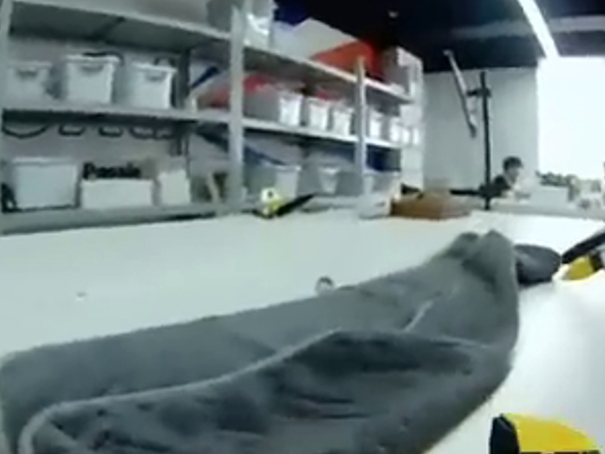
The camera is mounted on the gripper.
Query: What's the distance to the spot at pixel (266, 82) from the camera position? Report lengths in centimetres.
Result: 386 centimetres
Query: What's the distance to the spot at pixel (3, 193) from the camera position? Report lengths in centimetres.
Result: 194 centimetres
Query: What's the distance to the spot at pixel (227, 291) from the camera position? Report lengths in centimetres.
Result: 48 centimetres
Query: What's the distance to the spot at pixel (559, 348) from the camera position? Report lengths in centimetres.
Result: 31 centimetres
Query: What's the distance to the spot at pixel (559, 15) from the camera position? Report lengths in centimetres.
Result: 419 centimetres
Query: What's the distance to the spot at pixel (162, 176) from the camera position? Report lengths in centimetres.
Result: 259 centimetres
